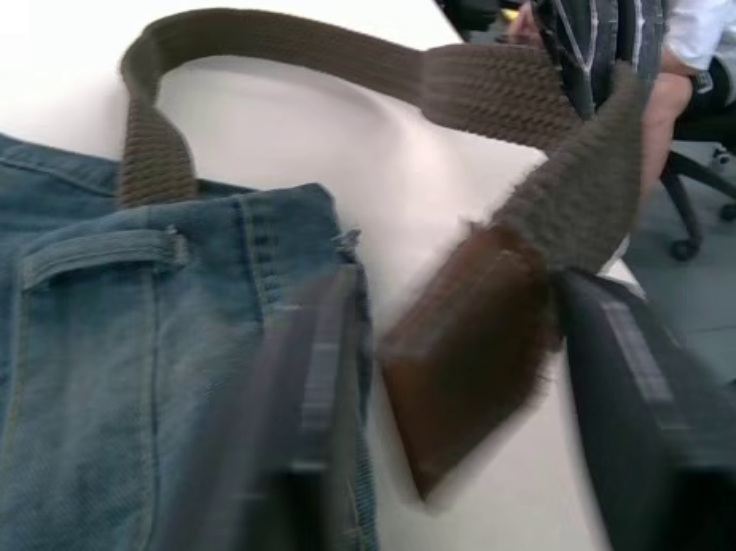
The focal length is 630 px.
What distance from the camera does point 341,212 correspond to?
0.280m

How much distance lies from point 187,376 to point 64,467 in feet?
0.115

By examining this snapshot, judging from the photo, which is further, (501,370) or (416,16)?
(416,16)

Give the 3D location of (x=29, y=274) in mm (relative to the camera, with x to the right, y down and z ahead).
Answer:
(-106, 0, 202)

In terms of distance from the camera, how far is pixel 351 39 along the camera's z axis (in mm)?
360

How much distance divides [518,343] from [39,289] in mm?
163

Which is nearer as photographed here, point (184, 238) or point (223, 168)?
point (184, 238)

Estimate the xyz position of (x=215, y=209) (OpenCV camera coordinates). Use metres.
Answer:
(-0.056, -0.025, 0.235)

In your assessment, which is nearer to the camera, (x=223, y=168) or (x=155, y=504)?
(x=155, y=504)

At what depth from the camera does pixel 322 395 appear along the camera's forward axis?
0.067 meters

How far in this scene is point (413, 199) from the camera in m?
0.292

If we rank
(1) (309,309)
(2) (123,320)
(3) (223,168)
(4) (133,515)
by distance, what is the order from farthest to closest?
(3) (223,168), (2) (123,320), (4) (133,515), (1) (309,309)

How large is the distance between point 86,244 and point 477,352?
0.534 feet

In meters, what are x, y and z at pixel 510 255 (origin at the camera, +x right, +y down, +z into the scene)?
(0.021, -0.003, 0.094)

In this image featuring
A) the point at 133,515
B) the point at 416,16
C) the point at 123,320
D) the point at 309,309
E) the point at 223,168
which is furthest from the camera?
the point at 416,16

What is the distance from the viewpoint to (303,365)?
0.072 m

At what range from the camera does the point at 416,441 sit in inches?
3.64

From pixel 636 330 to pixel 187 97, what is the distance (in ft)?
1.043

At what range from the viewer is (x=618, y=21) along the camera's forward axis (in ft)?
0.469

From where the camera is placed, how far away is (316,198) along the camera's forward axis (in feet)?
0.858

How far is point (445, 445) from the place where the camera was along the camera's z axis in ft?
0.319

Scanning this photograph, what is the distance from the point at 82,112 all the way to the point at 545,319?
28.2cm

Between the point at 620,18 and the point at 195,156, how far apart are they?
0.697ft
